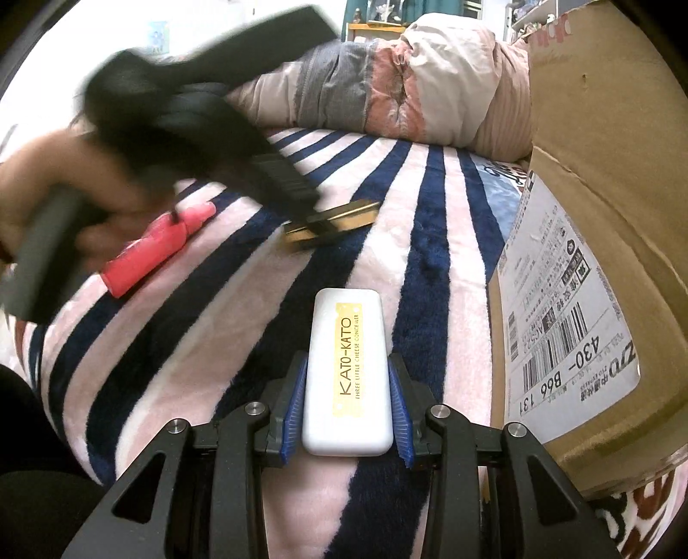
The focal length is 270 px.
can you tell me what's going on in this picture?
a gripper is at a small white case on a striped blanket, while a hand moves another dark tool nearby and a cardboard box stands to the right.
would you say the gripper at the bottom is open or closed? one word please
open
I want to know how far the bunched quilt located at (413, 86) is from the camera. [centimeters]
39cm
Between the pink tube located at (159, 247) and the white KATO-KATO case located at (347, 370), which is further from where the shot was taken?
The pink tube
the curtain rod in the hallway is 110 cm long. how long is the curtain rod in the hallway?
the curtain rod in the hallway is 110 cm long.
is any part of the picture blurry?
yes, the upper left
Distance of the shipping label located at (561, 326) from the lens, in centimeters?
7cm
